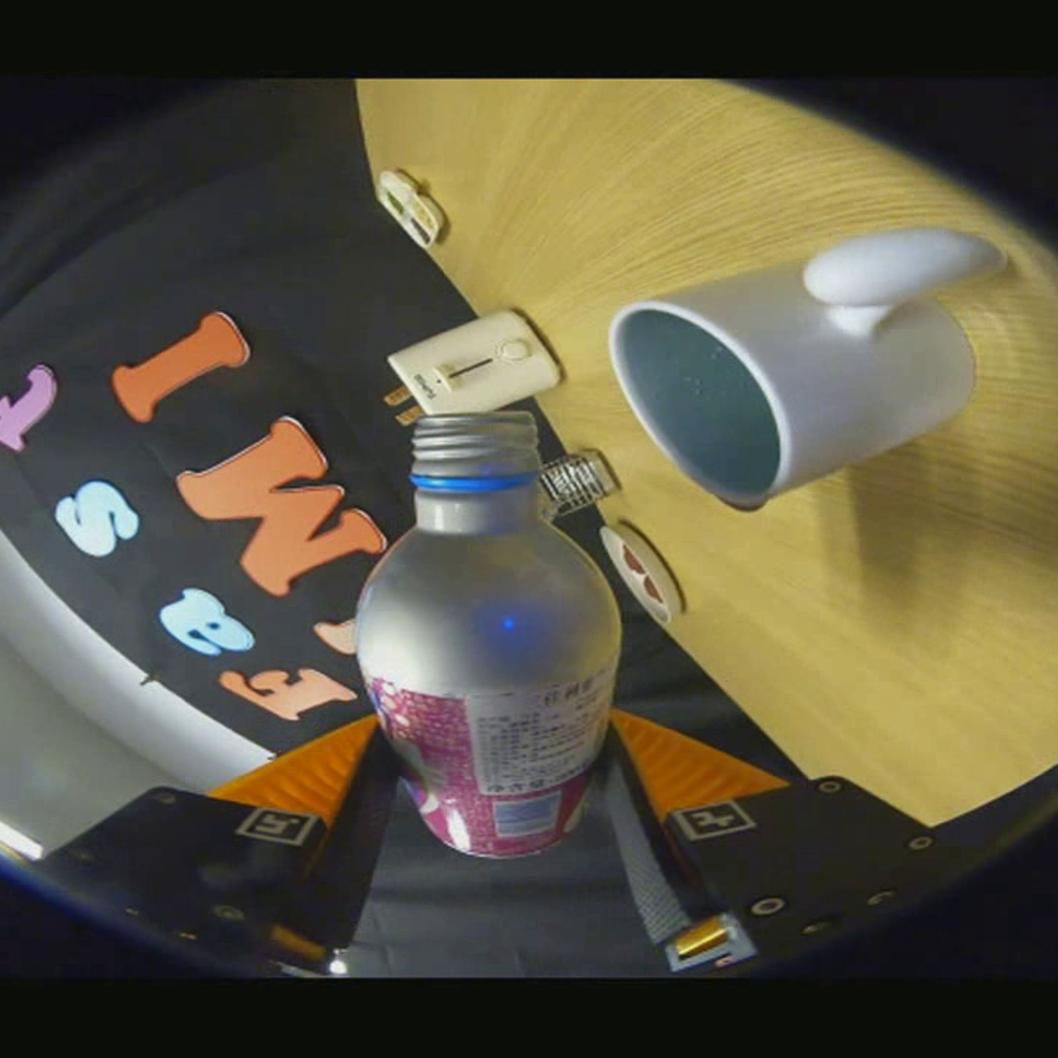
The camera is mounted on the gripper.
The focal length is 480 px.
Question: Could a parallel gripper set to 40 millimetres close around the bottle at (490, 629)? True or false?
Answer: false

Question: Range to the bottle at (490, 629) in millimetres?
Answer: The depth is 96 millimetres.

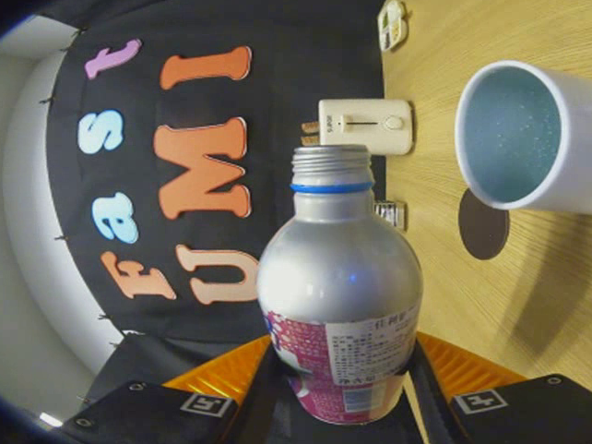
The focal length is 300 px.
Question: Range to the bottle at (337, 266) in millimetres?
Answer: The depth is 97 millimetres.

